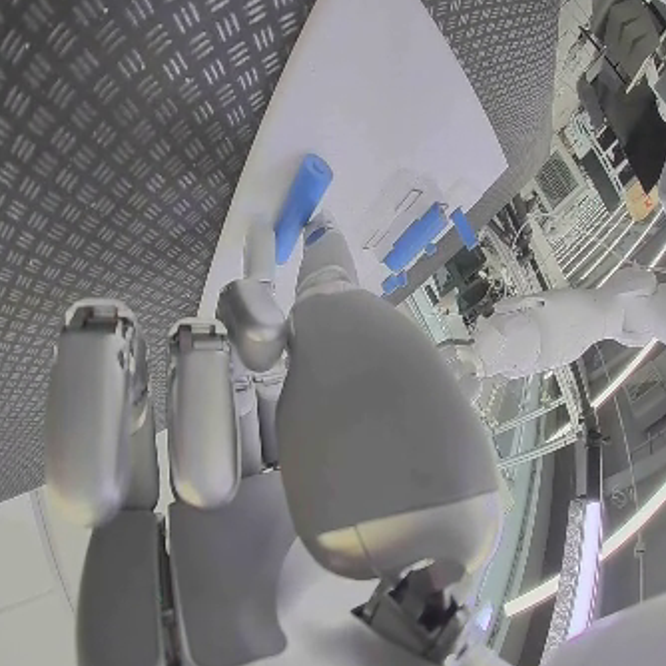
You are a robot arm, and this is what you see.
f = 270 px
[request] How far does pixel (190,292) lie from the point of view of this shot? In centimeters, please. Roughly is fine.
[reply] 14
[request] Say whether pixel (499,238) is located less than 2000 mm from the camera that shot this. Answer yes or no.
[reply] Yes.
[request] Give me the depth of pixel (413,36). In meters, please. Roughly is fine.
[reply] 0.08
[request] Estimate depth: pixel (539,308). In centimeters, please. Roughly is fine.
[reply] 40
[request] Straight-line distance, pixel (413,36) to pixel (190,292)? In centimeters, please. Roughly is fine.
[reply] 16
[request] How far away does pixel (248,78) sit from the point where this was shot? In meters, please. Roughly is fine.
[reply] 0.07
